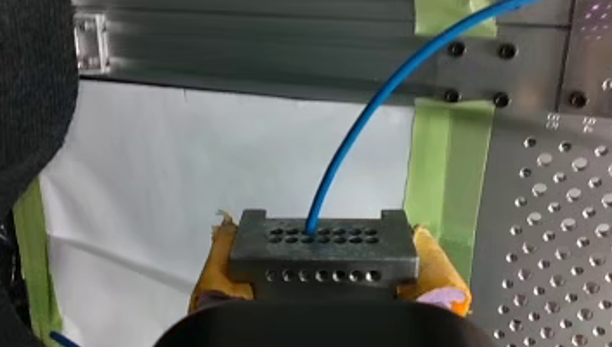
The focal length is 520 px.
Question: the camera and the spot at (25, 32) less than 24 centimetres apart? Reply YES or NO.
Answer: NO.

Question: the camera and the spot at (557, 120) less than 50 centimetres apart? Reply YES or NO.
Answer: YES.

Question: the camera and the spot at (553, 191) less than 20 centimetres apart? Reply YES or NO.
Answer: NO.

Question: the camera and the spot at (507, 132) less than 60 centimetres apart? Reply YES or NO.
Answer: YES.

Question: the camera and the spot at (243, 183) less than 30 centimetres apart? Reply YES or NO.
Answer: NO.

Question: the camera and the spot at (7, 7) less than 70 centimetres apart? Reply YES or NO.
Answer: YES.

